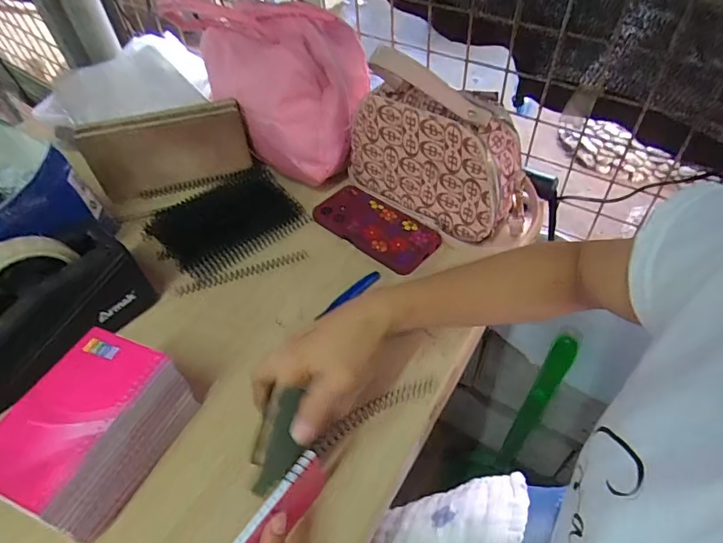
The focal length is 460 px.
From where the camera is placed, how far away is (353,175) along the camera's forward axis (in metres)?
0.668

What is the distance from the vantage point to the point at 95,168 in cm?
63.0

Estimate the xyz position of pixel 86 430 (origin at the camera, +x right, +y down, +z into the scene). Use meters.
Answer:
(-0.202, 0.118, 0.356)

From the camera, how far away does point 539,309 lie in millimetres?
410

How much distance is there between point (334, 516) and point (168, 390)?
17.6 centimetres

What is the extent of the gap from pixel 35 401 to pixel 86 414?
0.045 metres

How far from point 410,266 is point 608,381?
42.7 centimetres

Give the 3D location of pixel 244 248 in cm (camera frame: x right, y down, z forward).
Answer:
(-14.6, -2.9, 59.6)

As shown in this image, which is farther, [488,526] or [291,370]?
[488,526]

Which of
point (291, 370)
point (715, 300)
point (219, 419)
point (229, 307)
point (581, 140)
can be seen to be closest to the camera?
point (715, 300)

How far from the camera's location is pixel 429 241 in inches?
22.91

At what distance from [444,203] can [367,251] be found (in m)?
0.115

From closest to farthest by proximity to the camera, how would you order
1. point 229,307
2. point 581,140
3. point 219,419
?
point 219,419
point 229,307
point 581,140

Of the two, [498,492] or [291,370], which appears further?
[498,492]

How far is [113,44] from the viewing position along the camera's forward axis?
961 mm

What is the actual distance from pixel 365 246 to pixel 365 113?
16.3 cm

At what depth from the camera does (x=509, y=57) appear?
605mm

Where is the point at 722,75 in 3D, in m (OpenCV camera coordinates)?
(0.382, -0.207, 0.461)

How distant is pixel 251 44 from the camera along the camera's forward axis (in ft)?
1.927

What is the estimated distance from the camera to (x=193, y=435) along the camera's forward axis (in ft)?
1.477

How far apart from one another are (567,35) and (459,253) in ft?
0.907

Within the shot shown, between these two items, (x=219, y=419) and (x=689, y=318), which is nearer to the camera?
(x=689, y=318)

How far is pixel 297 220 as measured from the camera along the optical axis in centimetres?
62.6
